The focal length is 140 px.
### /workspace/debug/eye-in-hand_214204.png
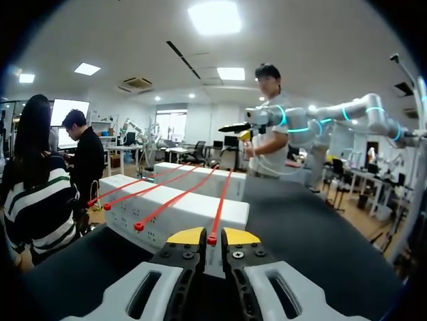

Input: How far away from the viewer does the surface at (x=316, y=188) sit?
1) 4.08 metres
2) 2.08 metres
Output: 2
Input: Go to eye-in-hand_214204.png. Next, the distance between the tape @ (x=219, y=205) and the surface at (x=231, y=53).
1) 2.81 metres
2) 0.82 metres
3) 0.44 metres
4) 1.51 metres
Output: 1
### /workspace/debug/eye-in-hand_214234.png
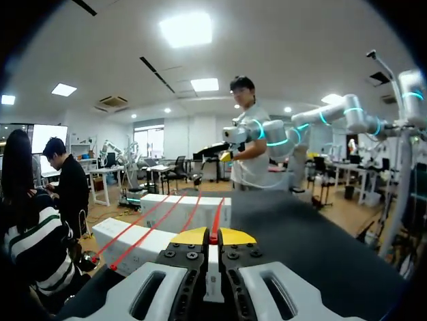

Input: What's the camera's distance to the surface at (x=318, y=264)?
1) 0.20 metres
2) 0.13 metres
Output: 1
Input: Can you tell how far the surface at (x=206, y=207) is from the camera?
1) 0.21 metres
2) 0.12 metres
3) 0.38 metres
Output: 3
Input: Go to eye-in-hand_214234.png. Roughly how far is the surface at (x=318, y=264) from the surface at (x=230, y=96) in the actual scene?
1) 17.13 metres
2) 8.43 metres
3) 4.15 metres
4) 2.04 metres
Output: 3
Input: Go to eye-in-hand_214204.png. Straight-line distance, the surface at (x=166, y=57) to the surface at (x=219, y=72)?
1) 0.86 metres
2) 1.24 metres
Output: 2
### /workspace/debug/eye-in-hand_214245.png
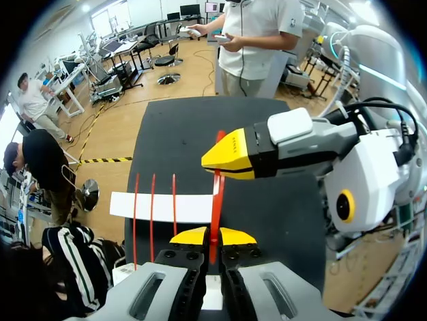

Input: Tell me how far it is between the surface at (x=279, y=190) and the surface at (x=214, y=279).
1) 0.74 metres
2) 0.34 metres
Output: 2
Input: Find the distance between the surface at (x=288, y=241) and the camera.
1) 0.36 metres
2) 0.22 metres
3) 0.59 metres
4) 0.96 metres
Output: 1
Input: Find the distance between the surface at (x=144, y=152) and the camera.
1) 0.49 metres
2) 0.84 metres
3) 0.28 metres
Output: 1
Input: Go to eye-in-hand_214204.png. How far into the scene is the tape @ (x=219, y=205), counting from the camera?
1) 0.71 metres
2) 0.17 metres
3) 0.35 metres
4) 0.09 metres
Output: 2
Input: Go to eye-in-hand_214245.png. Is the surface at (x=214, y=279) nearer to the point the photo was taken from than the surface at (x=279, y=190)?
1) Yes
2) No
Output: 1
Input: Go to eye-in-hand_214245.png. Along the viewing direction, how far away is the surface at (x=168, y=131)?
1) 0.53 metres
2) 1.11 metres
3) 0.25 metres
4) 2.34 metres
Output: 1
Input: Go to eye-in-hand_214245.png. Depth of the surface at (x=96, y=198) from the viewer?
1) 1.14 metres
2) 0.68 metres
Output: 1
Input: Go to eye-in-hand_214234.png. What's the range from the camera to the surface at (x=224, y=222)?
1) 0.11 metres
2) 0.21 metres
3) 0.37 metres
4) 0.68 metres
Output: 3
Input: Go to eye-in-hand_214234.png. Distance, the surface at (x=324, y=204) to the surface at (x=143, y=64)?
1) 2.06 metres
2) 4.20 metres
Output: 2
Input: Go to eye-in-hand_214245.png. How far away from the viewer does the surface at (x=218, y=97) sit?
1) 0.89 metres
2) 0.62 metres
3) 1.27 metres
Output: 2
